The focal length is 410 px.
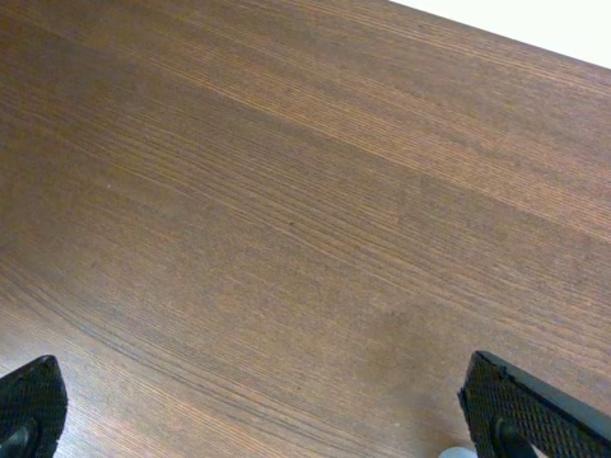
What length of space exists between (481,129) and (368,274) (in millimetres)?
170

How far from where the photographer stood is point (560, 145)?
0.39 m

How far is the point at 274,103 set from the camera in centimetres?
40.6

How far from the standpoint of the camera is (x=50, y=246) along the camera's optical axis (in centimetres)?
39.7

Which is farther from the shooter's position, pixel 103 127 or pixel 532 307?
pixel 103 127

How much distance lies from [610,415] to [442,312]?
15.2 centimetres

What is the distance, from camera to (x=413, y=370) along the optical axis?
369 millimetres

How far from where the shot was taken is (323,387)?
37.0cm

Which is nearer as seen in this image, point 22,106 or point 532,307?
point 532,307

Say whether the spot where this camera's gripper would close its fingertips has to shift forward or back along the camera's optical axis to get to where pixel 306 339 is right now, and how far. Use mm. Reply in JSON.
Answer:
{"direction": "forward", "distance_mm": 281}

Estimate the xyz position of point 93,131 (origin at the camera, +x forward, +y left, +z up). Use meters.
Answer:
(0.411, 0.220, 0.101)

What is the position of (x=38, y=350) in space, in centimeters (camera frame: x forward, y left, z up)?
(38.4, 26.4, -12.1)

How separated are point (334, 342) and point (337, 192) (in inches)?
5.41

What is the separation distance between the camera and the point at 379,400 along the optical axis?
367mm

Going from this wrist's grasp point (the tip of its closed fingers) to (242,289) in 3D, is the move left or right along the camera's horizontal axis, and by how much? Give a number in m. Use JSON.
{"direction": "left", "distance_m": 0.050}

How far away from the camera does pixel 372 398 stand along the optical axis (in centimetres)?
36.7

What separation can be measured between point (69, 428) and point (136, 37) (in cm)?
40.0

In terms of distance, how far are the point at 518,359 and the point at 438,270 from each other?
0.323ft

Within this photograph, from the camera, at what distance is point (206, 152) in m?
0.40

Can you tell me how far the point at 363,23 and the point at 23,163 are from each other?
14.89 inches

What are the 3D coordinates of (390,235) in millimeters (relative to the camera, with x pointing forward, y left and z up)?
(385, -76, -6)

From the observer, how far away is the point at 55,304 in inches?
15.32

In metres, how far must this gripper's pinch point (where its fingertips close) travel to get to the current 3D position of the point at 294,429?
0.31

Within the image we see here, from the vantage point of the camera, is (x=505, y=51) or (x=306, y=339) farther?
(x=505, y=51)

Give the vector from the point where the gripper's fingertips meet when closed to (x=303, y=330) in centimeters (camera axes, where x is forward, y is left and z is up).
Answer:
(28.2, -0.7, -5.8)
